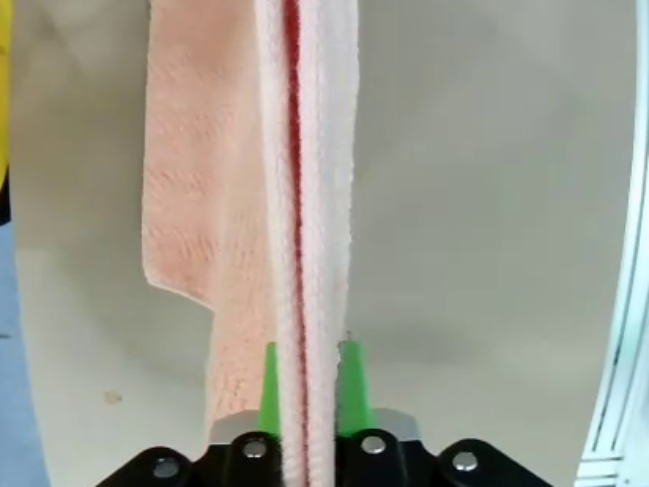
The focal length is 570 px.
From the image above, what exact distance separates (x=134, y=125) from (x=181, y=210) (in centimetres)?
10.1

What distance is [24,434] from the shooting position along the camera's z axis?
1616mm

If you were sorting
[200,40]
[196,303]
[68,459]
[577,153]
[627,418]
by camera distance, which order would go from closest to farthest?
[200,40], [577,153], [196,303], [68,459], [627,418]

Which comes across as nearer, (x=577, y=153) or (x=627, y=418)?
(x=577, y=153)

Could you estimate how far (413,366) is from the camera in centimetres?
52.8

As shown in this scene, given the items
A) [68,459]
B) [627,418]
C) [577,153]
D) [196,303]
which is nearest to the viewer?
[577,153]

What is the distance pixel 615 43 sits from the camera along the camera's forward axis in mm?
449

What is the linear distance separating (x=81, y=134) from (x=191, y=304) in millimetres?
193

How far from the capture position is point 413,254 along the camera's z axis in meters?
0.504

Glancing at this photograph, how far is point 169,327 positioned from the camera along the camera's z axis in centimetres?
53.5

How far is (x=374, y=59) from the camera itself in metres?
0.468

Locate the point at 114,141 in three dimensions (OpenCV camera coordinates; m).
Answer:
(-0.195, -0.094, 0.499)

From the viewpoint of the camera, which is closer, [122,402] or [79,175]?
[79,175]

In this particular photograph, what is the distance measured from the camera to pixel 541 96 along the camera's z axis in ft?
1.528

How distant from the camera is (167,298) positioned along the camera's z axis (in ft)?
1.735

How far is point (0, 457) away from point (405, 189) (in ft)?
6.005

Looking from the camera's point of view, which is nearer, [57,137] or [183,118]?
[183,118]

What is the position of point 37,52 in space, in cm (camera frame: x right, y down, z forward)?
(-28.0, -18.3, 48.6)

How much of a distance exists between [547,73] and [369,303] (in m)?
0.261

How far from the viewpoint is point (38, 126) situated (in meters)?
0.502

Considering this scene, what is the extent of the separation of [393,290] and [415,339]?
2.07 inches

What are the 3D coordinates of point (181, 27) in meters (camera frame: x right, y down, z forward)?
(-0.115, -0.173, 0.428)

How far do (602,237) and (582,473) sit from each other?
408 mm
